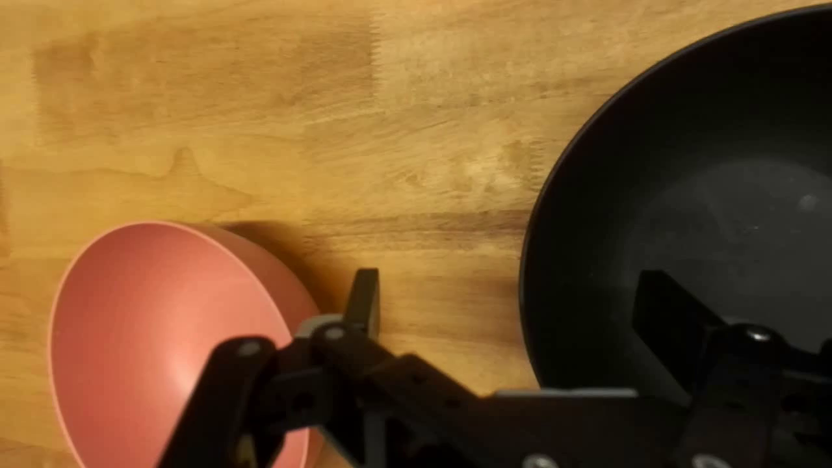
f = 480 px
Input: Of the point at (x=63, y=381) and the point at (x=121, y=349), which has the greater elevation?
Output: the point at (x=63, y=381)
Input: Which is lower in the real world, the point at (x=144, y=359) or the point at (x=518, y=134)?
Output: the point at (x=518, y=134)
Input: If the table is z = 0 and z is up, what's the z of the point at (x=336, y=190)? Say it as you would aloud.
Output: zero millimetres
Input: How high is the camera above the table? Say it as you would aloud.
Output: two hundred thirty-eight millimetres
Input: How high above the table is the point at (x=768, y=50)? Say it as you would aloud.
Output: fifty-two millimetres
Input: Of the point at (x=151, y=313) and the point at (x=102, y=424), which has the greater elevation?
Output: the point at (x=102, y=424)
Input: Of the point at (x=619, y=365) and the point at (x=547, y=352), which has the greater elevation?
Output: the point at (x=547, y=352)
